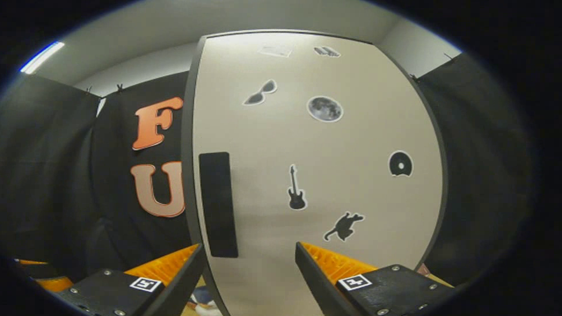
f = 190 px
depth reading for the spot at 165,71: 104 centimetres
depth reading for the spot at 106,230: 55 centimetres
depth reading for the spot at 154,68: 103 centimetres
depth reading for the spot at 127,77: 97 centimetres
